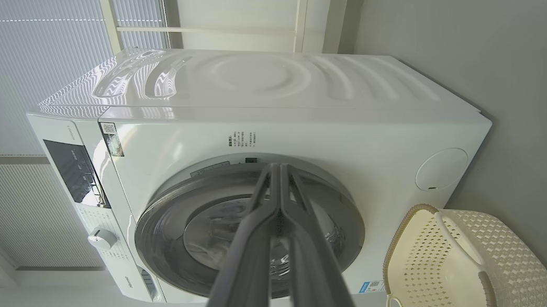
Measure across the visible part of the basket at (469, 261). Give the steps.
Actual size: about 26.9 cm
Opposite edges: (384, 261), (539, 261)
Apparent size = 539 - 384 = 155 px
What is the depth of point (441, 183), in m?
0.50
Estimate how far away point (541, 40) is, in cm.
36.8
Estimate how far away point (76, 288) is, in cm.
154.1
